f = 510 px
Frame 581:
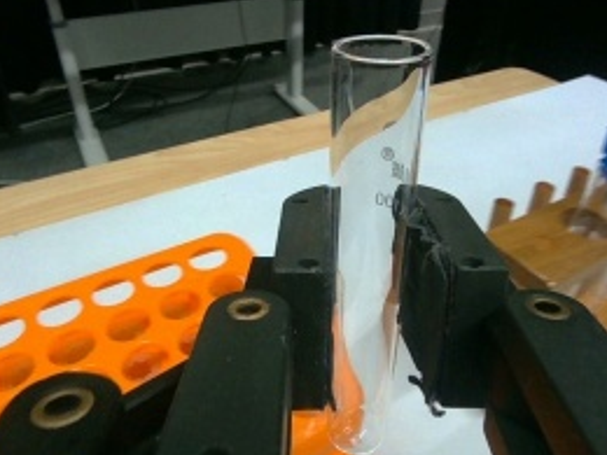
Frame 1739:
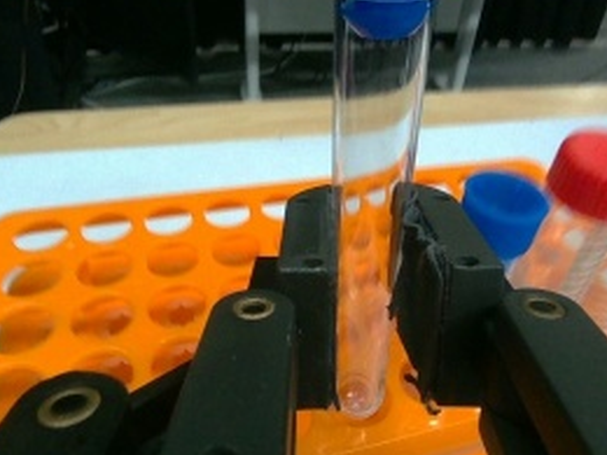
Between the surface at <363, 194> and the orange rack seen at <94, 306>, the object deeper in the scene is the orange rack seen at <94, 306>.
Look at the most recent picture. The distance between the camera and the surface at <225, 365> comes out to 62 mm.
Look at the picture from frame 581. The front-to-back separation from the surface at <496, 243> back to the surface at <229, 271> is 40 mm.
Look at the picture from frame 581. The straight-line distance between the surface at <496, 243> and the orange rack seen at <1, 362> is 197 mm.
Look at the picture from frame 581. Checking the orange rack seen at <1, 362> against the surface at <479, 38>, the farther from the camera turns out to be the surface at <479, 38>.
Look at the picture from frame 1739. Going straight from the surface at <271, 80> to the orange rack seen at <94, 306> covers 1816 mm.
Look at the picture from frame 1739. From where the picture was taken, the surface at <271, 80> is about 1886 mm away.
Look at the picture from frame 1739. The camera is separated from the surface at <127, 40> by 1687 mm.
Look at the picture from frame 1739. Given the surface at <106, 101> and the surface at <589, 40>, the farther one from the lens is the surface at <589, 40>.
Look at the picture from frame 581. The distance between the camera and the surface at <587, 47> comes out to 1105 mm.
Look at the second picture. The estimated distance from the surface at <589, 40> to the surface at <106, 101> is 2213 mm.
